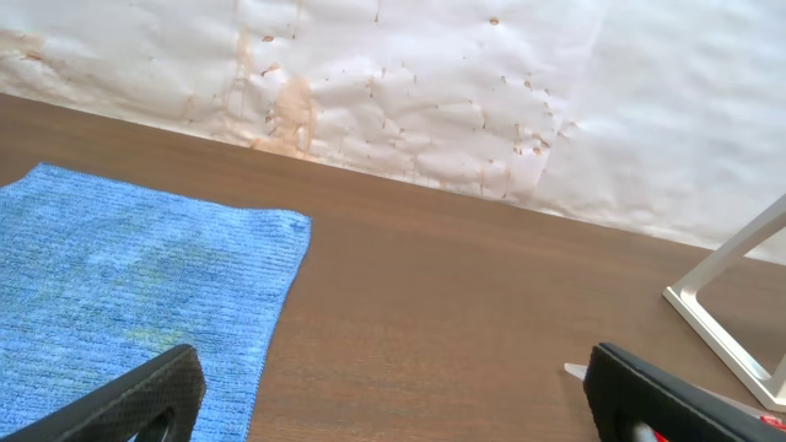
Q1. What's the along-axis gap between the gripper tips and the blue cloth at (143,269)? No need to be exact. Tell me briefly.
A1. 192 millimetres along the approach axis.

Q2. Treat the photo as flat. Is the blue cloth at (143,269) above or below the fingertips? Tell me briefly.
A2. The blue cloth at (143,269) appears above the fingertips in the photo.

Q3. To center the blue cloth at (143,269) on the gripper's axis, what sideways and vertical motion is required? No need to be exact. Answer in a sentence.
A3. To center the blue cloth at (143,269) on the tool axis, the gripper moves 213 millimetres left and 107 millimetres down.

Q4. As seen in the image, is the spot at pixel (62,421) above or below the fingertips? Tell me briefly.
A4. In the image, the spot at pixel (62,421) is below the fingertips.

